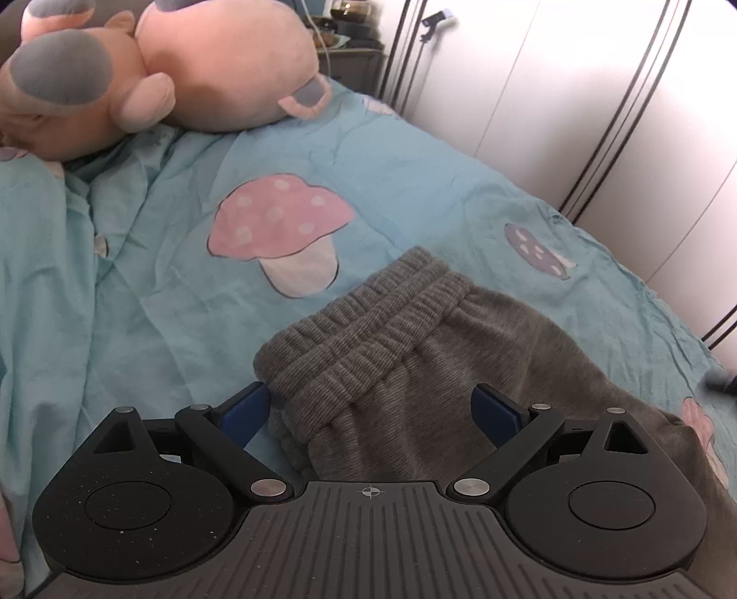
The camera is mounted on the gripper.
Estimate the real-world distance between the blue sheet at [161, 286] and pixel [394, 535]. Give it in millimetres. ~249 millimeters
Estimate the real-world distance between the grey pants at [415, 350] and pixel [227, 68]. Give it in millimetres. ~363 millimeters
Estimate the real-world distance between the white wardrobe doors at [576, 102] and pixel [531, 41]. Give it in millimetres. ~248 millimeters
